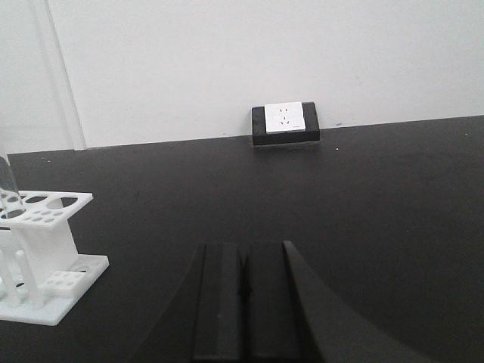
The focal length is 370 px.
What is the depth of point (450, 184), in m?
0.55
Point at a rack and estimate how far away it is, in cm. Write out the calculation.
Location: (38, 250)
Edge pixels: (54, 191), (54, 325)
Size in pixels = 325 - 191 = 134 px
Real size ≈ 14.3 cm
Depth = focal length * real size / size in pixels = 370 * 14.3 / 134 = 39.5 cm
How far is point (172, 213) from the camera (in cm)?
55.0
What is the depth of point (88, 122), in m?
0.91
